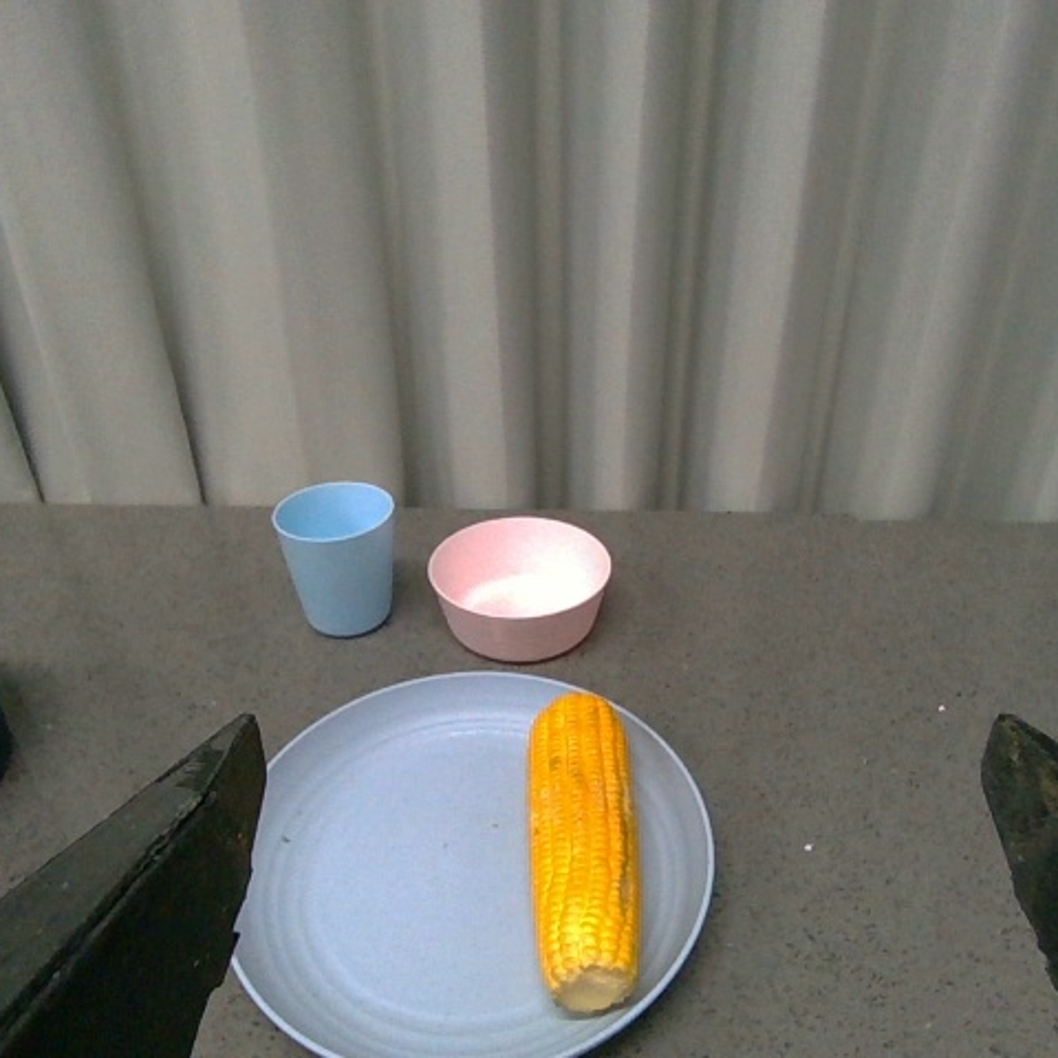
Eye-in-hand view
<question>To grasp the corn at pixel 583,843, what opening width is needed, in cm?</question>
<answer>I'd say 4.8 cm.</answer>
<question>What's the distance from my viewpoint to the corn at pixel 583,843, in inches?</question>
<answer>Estimated at 14.7 in.</answer>
